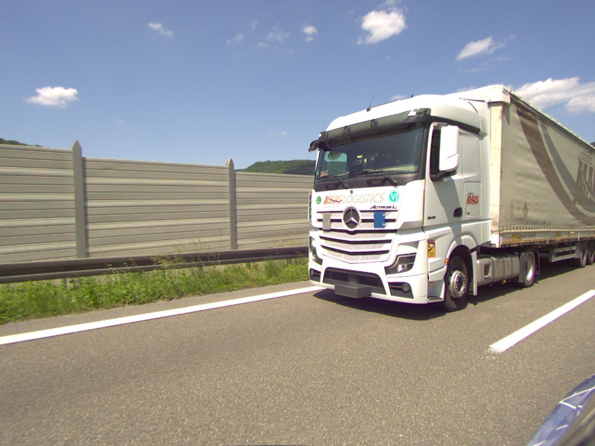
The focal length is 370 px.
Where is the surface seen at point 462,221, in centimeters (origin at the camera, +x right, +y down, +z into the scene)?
(277, -2, 642)

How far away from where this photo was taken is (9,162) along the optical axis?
6.95 metres

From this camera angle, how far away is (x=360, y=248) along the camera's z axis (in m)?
6.42

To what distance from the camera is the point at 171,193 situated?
9.30 meters

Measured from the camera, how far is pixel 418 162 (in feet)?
19.3

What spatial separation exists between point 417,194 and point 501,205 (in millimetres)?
2892

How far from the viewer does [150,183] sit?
8921mm

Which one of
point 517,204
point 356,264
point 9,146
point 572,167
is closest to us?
point 356,264

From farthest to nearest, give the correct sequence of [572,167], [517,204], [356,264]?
[572,167] > [517,204] > [356,264]

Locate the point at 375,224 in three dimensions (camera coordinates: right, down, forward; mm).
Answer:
(1277, 18, 6191)

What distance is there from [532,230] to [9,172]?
1123 centimetres

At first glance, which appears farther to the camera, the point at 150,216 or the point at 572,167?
the point at 572,167

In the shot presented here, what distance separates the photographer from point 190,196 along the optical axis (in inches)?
381

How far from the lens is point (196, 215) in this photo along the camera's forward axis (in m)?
9.84

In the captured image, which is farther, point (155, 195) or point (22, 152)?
point (155, 195)

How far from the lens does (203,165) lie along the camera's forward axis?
32.5 ft

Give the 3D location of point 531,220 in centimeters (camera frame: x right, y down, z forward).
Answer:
(518, -5, 857)

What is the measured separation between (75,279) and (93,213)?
7.56ft

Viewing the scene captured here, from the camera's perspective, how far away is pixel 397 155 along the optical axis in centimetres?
832

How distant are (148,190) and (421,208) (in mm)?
6413

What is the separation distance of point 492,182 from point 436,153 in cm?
196

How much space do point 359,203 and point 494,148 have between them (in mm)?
3208

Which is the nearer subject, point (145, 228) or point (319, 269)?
point (319, 269)
